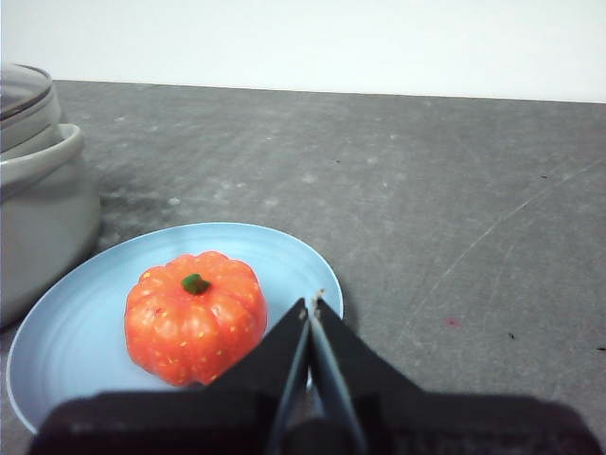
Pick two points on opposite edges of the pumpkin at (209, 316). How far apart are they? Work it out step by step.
Physical span ≈ 7.7 cm
Edges: (124, 327), (266, 310)
Span in pixels = sqrt((266 - 124)^2 + (327 - 310)^2) = 143 px
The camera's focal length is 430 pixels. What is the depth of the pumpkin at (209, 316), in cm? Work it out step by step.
Distance from the camera = focal length * physical span / span in pixels = 430 * 7.7 / 143 = 23.2 cm
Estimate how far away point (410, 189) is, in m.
0.445
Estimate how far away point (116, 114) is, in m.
0.687
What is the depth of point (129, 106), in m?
0.714
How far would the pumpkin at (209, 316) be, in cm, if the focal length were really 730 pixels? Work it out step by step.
Distance from the camera = focal length * physical span / span in pixels = 730 * 7.7 / 143 = 39.3 cm
